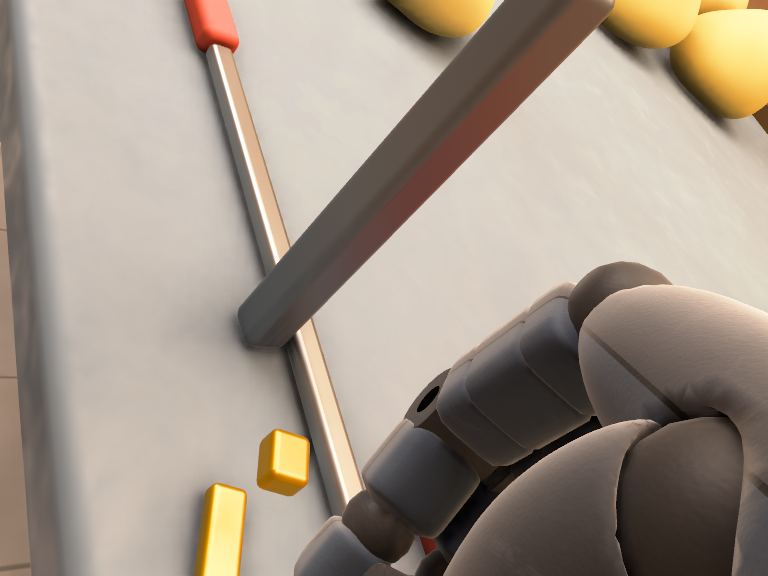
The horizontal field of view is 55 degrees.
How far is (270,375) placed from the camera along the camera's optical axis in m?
0.350

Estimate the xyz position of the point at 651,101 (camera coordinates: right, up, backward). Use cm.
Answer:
(42.1, 29.3, -114.8)

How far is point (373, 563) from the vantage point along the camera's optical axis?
0.134m

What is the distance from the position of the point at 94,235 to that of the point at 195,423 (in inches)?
3.95

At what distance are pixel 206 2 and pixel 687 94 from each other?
1.123m

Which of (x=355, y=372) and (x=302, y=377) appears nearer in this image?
(x=302, y=377)

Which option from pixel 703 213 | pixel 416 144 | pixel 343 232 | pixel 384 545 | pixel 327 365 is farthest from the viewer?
pixel 703 213

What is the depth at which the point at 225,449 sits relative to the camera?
1.021 feet

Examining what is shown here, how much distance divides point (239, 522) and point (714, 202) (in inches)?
36.65

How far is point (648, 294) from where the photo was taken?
10.0 cm

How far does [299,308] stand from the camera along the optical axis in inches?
13.05

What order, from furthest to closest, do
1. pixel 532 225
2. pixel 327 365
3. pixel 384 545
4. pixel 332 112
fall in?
pixel 532 225 > pixel 332 112 > pixel 327 365 > pixel 384 545

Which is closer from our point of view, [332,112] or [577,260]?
[332,112]

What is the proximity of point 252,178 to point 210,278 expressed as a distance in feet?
0.241

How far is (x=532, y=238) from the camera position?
0.609 m

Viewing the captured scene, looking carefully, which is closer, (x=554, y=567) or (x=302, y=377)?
(x=554, y=567)

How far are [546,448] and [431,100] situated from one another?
0.543 feet

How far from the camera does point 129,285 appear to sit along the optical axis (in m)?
0.331

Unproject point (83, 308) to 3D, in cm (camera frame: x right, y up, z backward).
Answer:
(-12.7, -0.9, -30.9)

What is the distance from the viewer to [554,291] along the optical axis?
0.125m

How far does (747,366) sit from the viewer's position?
73 mm

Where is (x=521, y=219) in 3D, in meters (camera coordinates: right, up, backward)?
(0.116, 0.058, -0.617)
